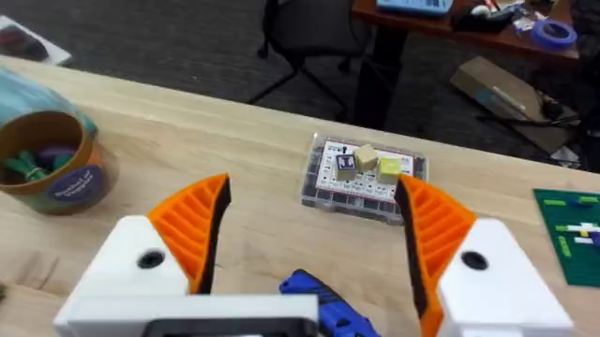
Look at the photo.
Depth to the point at column 225, row 75, please. Report lengths in metres. Tell me briefly.
Answer:
1.989 m.
Depth to the point at column 274, row 185, please. Report lengths in metres. Tell me briefly.
Answer:
0.566 m.
Depth to the point at column 14, row 96, please. Report lengths in metres. Tell me briefly.
Answer:
0.572 m.
Depth to the point at column 25, row 249, please. Report lengths in metres. Tell me briefly.
Answer:
0.491 m.
Depth to the point at column 529, row 34, please. Report lengths in metres. Tell me briefly.
Answer:
1.007 m.
